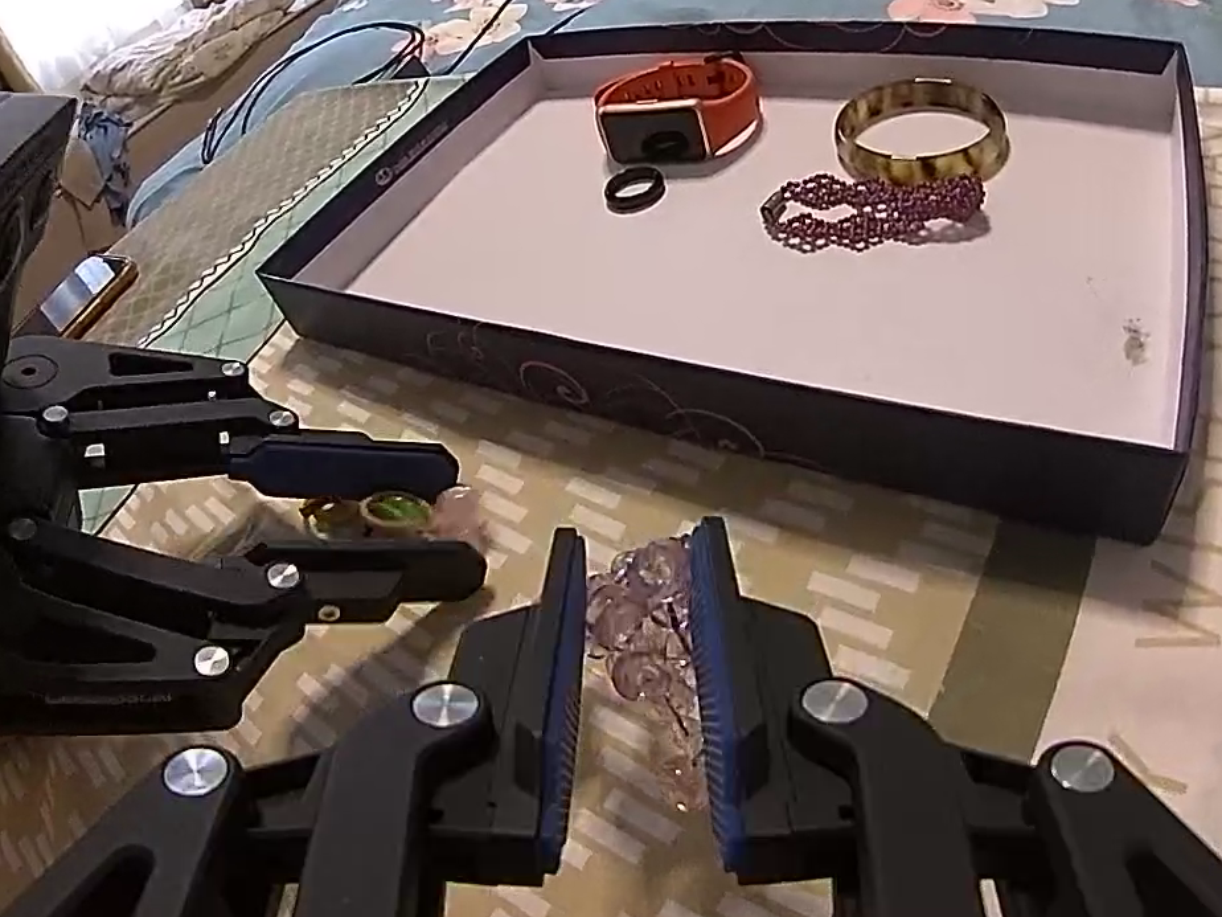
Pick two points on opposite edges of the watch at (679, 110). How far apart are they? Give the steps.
Actual size ≈ 6.2 cm
Endpoints: (597, 117), (759, 105)
Apparent size = √((759 - 597)² + (117 - 105)²) = 162 px
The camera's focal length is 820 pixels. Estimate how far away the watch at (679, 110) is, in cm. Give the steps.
Depth = focal length × actual size / apparent size = 820 × 6.2 / 162 = 31.4 cm
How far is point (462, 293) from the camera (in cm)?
28.5
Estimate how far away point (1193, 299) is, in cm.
15.5
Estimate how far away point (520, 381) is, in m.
0.229
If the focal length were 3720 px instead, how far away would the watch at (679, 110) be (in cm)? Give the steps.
Depth = focal length × actual size / apparent size = 3720 × 6.2 / 162 = 142.4 cm
